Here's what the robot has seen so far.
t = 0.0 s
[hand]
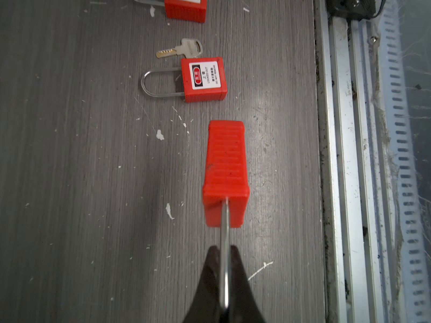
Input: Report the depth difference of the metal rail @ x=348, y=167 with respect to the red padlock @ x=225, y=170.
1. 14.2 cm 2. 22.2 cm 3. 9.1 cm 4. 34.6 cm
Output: 1. 14.2 cm
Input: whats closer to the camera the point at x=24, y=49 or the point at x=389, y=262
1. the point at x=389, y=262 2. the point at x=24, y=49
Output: 2. the point at x=24, y=49
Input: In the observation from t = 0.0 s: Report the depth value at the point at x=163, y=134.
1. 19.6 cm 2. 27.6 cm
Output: 1. 19.6 cm
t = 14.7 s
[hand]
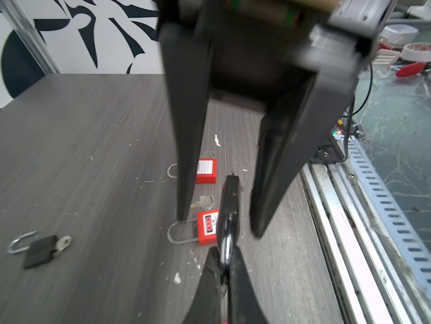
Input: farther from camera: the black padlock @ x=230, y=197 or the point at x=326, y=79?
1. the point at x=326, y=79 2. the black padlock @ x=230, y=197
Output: 2. the black padlock @ x=230, y=197
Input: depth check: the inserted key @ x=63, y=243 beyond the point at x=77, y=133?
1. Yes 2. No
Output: 2. No
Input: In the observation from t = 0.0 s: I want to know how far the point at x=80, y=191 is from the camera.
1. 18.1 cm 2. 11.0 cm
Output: 1. 18.1 cm
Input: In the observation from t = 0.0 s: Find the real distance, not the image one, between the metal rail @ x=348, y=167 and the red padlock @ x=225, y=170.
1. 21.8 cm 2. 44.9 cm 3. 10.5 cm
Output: 1. 21.8 cm
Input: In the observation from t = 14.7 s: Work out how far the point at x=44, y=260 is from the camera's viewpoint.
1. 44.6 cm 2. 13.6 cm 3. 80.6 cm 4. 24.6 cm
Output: 4. 24.6 cm
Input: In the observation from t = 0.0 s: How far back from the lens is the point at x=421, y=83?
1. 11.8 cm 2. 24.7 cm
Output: 2. 24.7 cm
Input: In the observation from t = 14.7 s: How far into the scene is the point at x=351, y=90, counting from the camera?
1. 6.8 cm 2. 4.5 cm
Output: 1. 6.8 cm
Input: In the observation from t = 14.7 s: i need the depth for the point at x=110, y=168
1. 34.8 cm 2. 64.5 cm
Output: 1. 34.8 cm
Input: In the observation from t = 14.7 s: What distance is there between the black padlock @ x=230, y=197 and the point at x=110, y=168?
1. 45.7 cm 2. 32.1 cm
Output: 2. 32.1 cm
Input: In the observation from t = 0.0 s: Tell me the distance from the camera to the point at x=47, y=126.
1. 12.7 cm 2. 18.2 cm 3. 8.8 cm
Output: 2. 18.2 cm
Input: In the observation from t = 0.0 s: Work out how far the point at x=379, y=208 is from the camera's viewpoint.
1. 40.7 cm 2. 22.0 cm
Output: 2. 22.0 cm
